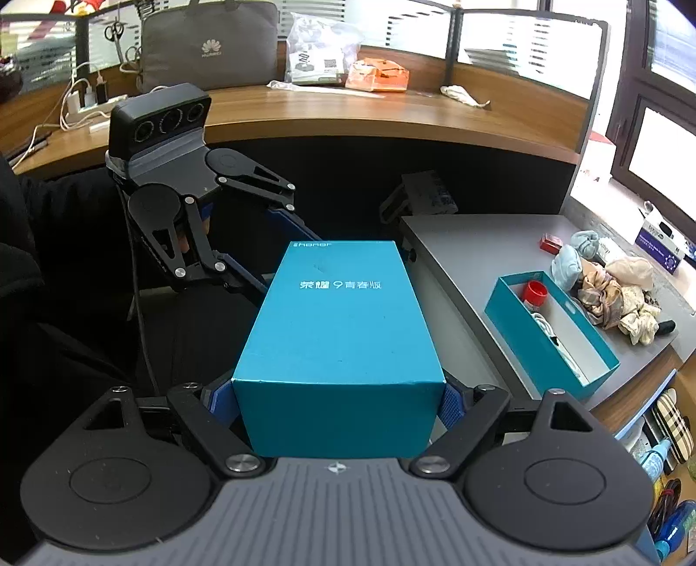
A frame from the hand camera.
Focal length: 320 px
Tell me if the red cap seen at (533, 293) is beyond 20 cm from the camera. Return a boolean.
True

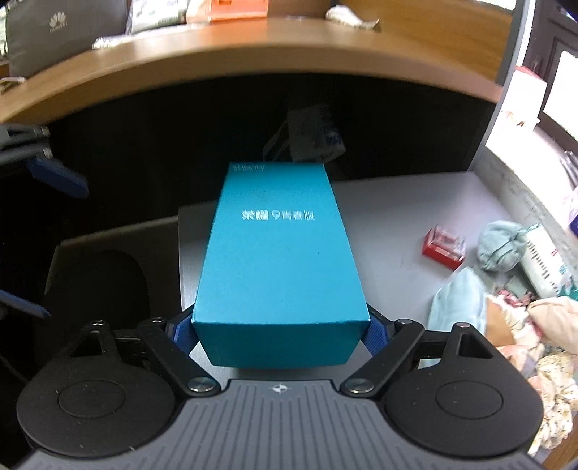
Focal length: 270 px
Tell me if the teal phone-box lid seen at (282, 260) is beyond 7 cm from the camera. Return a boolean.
True

